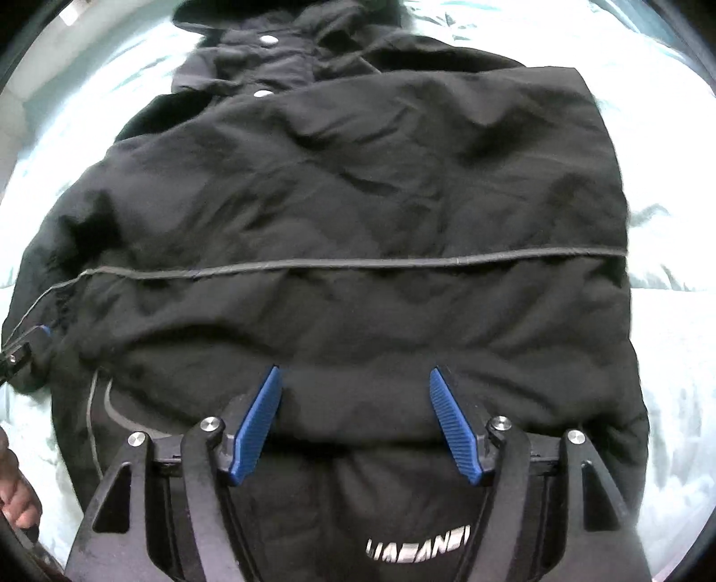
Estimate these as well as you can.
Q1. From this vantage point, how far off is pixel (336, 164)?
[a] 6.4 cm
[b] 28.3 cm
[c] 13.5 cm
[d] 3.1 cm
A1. c

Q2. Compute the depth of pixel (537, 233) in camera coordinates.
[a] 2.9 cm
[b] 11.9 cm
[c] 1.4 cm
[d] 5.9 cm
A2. b

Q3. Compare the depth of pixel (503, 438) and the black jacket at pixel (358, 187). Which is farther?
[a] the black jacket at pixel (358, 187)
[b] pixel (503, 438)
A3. a

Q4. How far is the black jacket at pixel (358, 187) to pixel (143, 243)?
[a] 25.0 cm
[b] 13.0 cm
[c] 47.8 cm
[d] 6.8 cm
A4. b

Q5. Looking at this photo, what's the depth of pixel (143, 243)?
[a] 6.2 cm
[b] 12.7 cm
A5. b

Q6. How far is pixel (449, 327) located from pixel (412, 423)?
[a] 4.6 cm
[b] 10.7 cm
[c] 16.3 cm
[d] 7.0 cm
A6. a

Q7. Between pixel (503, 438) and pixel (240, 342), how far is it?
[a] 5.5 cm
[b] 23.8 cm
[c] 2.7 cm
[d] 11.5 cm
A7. d

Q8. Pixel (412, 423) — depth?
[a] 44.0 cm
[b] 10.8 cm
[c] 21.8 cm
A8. b

